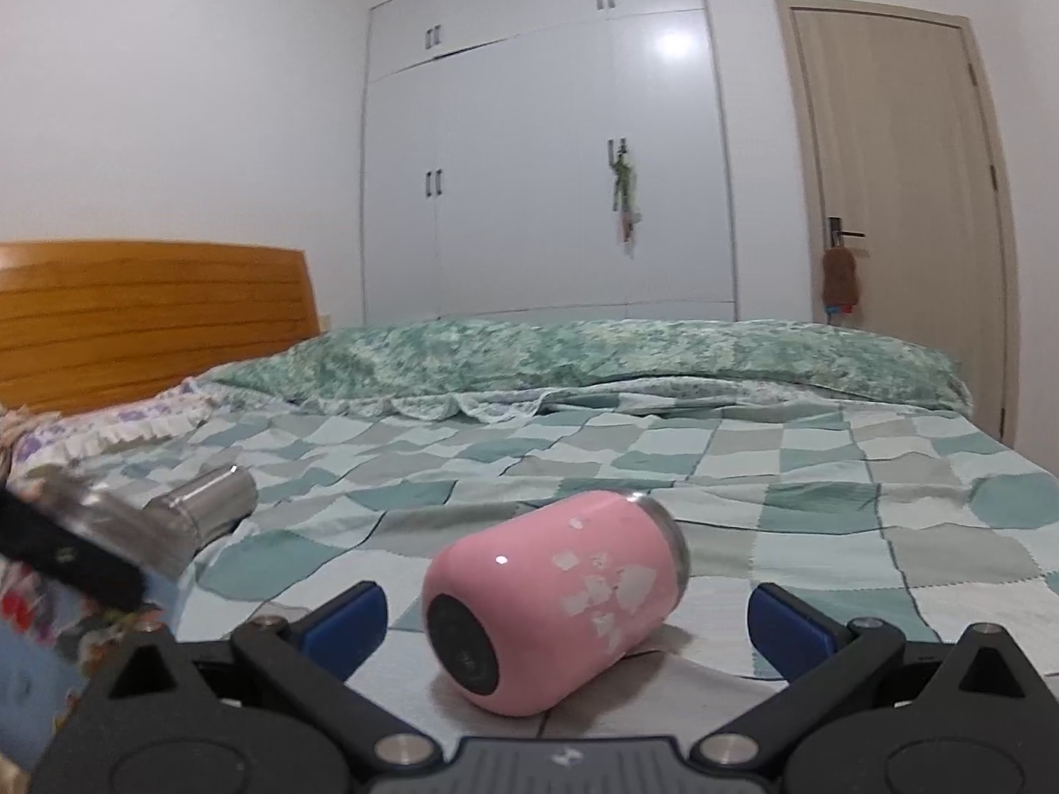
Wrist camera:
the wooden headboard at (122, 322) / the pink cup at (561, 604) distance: 1763 mm
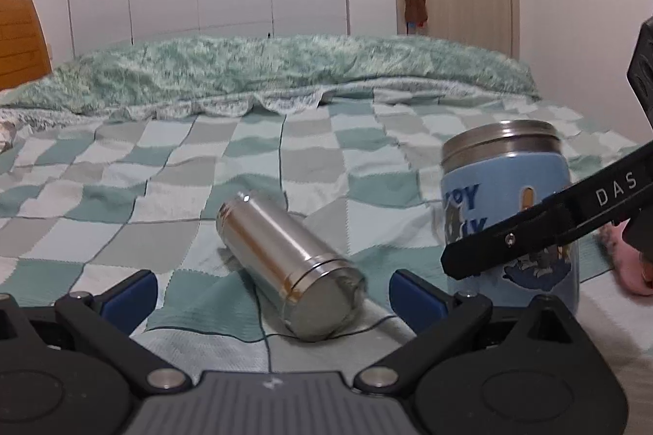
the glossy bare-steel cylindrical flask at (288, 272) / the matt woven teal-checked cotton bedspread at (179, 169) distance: 374 mm
